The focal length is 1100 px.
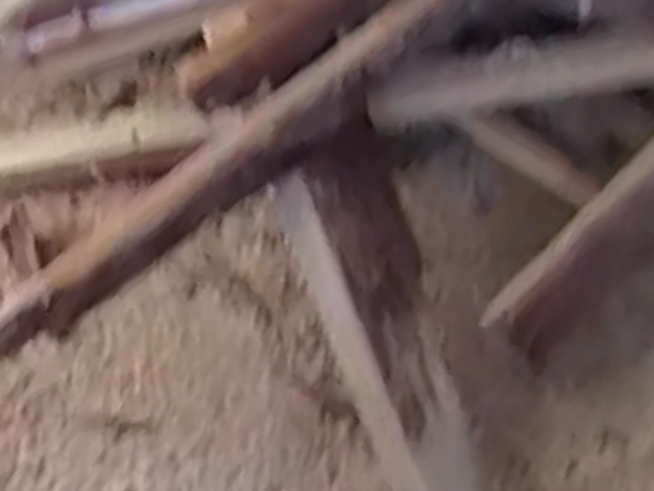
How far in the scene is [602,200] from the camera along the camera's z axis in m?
0.608

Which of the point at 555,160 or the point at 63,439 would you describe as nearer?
the point at 63,439

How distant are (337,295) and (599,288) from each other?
155 mm

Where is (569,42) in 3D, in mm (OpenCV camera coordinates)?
(136, -114, 637)

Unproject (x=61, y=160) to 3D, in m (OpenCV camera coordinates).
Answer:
(-0.163, -0.052, 0.672)

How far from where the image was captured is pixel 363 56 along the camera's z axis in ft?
1.842

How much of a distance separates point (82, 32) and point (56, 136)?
146mm

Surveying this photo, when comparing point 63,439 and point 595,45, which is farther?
point 595,45

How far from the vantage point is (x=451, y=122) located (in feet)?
2.173

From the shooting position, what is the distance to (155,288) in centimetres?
62.2

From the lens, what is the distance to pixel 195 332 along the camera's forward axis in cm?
60.2

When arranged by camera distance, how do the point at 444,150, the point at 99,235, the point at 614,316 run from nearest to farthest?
the point at 99,235 < the point at 614,316 < the point at 444,150

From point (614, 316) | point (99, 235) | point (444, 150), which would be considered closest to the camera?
point (99, 235)

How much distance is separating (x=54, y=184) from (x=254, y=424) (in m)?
0.212

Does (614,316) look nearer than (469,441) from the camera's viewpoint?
No

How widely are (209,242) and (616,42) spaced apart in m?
0.253

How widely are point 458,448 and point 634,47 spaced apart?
0.818ft

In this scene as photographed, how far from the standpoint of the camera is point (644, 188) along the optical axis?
0.598m

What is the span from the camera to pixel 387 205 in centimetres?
55.1

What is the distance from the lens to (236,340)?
60.3 centimetres

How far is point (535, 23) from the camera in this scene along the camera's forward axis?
63.9 centimetres

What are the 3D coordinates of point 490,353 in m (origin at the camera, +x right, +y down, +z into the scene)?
(0.089, 0.059, 0.604)
